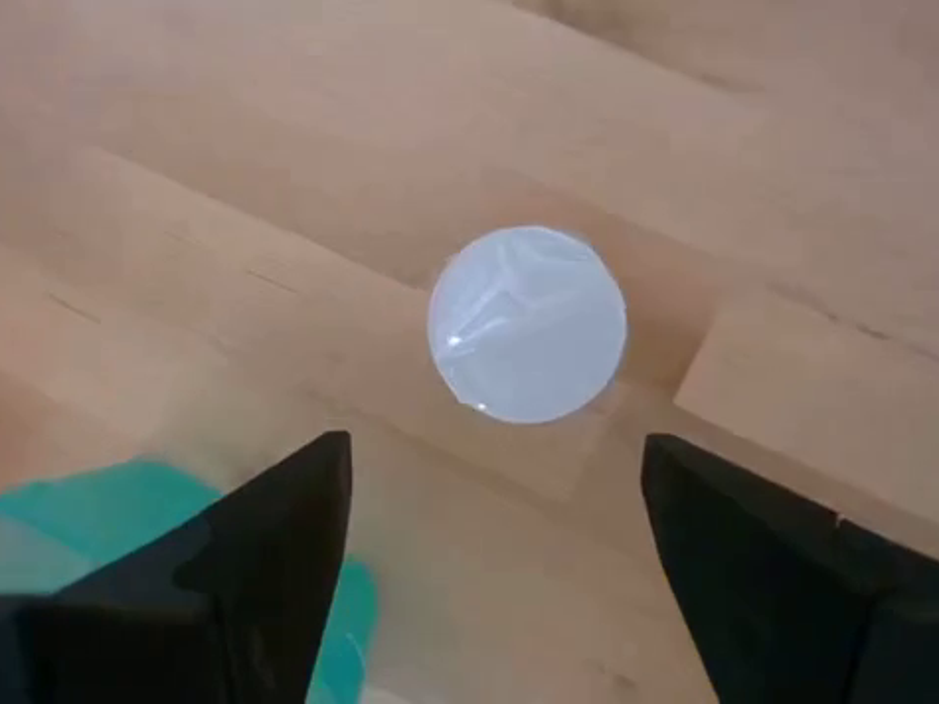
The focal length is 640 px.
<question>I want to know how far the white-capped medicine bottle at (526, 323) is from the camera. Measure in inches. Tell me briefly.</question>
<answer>The camera is 6 inches from the white-capped medicine bottle at (526, 323).</answer>
